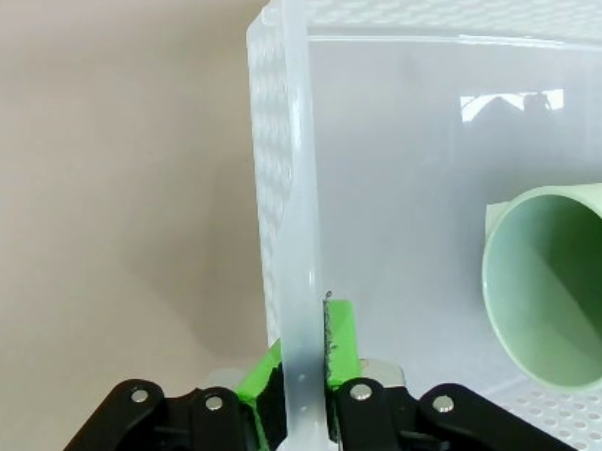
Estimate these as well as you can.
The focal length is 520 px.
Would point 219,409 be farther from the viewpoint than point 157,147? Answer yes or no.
no
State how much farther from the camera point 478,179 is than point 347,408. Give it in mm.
about 145 millimetres
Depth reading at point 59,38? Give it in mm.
about 203 millimetres
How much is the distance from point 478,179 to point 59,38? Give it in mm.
about 210 millimetres
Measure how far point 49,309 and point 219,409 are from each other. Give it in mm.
about 163 millimetres
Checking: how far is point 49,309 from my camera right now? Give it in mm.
about 233 millimetres
